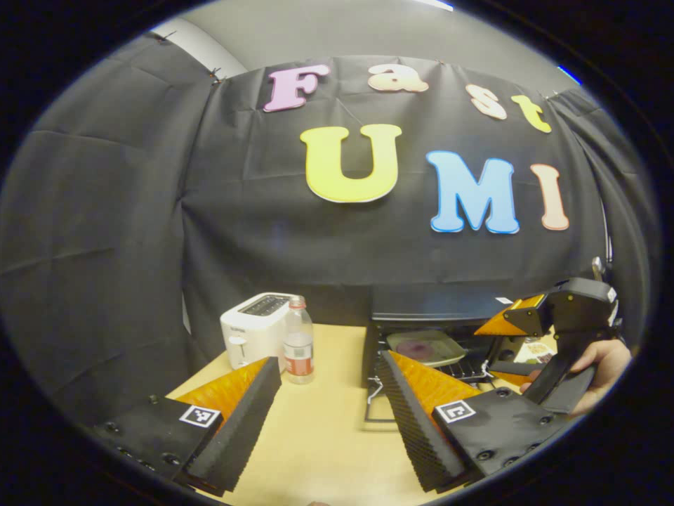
Does the spot at (352, 187) appear closer to the camera than the white toaster at (256, 329) in this picture? (Y/N)
Answer:
N
Distance from camera: which is greater, the spot at (214, 412) or the open oven at (435, 316)?
Answer:
The open oven at (435, 316)
How far is the spot at (225, 277) from me, looking through this camera (cm)?
Answer:
~79.5 centimetres
Is the spot at (496, 370) less than 20 centimetres away from where the picture was taken? (Y/N)
Answer:
N
